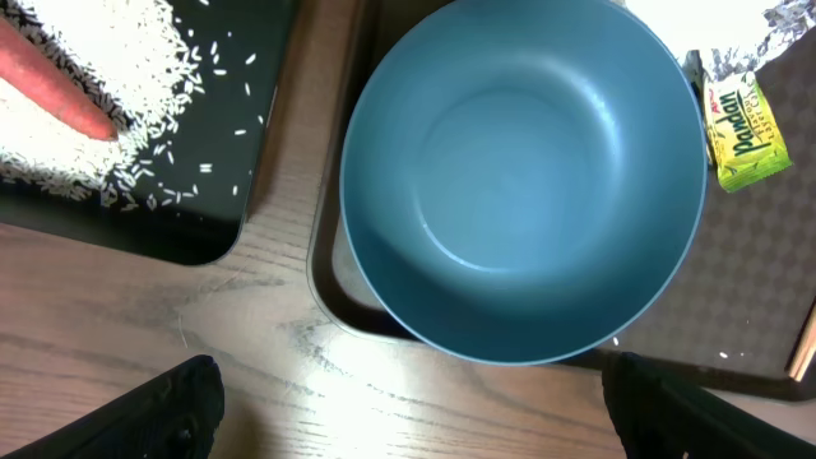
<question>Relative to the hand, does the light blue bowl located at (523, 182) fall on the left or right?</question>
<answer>Right</answer>
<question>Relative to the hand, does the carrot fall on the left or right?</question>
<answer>Left</answer>
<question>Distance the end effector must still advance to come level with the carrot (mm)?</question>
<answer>Roughly 152 millimeters</answer>
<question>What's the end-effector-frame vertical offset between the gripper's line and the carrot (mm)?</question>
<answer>53 millimeters up</answer>
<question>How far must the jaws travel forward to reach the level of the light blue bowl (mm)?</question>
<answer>Roughly 186 millimeters</answer>
